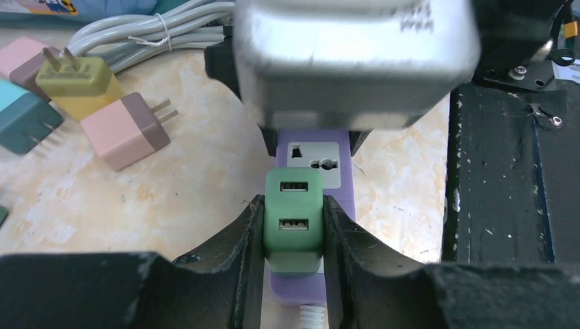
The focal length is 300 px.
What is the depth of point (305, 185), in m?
0.134
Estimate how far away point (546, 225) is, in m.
0.205
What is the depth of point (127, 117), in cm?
20.6
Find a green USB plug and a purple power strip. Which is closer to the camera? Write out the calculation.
Green USB plug: at (293, 209), depth ≈ 12.6 cm
Purple power strip: at (297, 290), depth ≈ 15.0 cm
Comparison: 12.6 < 15.0
Closer to the camera: green USB plug
